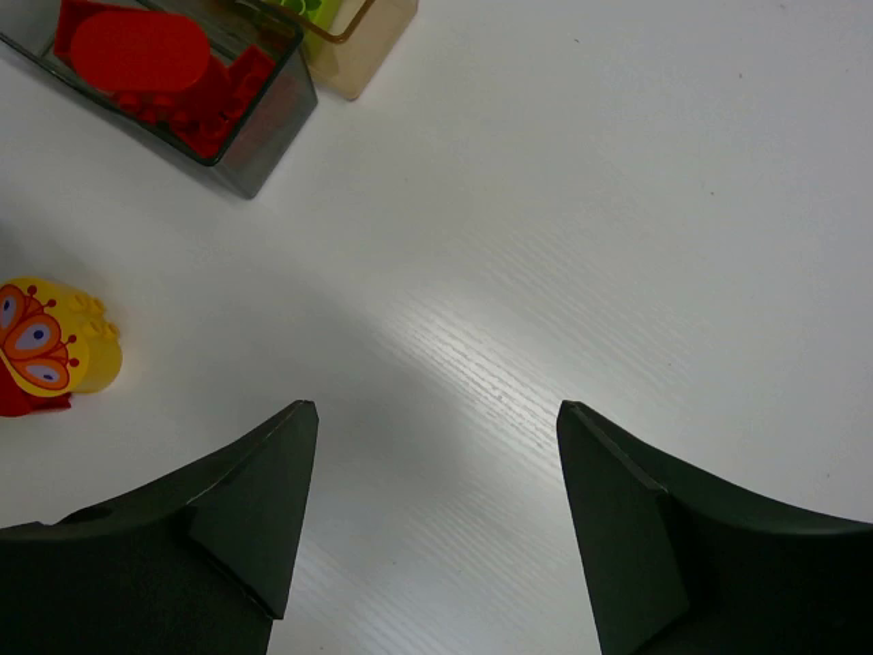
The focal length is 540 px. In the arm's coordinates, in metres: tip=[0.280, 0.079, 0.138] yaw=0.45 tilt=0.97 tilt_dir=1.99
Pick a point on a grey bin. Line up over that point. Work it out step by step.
Grey bin: pixel (178, 82)
Where the gripper would land: (426, 402)
Error right in the picture ≈ -0.118 m
Error up in the picture ≈ 0.151 m
Picture right, in the arm's axes = (cos(yaw), sin(yaw)) = (cos(0.45), sin(0.45)) = (0.900, 0.435)
Picture up, in the arm's axes = (-sin(yaw), cos(yaw)) = (-0.435, 0.900)
Move = error right × picture right + error up × picture up = -0.118 × (0.900, 0.435) + 0.151 × (-0.435, 0.900) = (-0.172, 0.085) m
New position = tip + move = (0.280, 0.079) + (-0.172, 0.085) = (0.108, 0.164) m
Length of the move = √((-0.172)² + 0.085²) = 0.192 m
Lined up to begin with (within 0.02 m)? 0.192 ≥ 0.02, so no
